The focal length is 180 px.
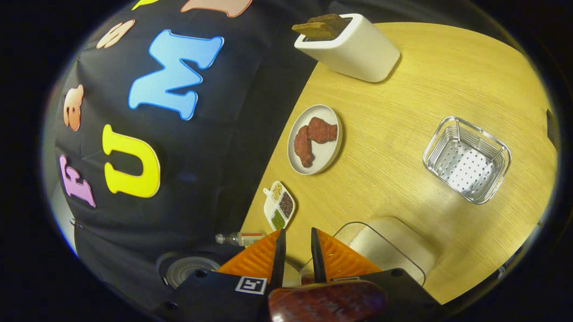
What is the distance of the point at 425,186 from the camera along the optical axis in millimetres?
218

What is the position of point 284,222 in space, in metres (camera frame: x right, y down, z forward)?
(-0.007, 0.216, 0.511)

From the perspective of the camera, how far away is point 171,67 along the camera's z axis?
17.27 inches

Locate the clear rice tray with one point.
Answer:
(392, 245)

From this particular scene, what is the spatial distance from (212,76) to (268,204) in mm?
573

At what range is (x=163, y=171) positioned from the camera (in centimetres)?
57.2

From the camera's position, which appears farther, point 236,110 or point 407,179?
point 236,110

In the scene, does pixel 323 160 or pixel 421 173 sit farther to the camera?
pixel 323 160

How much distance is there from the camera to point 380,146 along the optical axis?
308 mm

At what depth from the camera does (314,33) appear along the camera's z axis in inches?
9.50

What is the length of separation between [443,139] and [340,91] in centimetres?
31.3

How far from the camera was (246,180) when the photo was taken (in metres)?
0.748

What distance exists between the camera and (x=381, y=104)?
315mm

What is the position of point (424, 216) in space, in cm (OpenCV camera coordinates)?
(22.5, 10.7, 20.5)

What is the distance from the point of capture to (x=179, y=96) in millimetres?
500

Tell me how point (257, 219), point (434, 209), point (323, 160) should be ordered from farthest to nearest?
point (257, 219)
point (323, 160)
point (434, 209)

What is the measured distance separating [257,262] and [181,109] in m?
0.639

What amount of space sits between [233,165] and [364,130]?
531mm
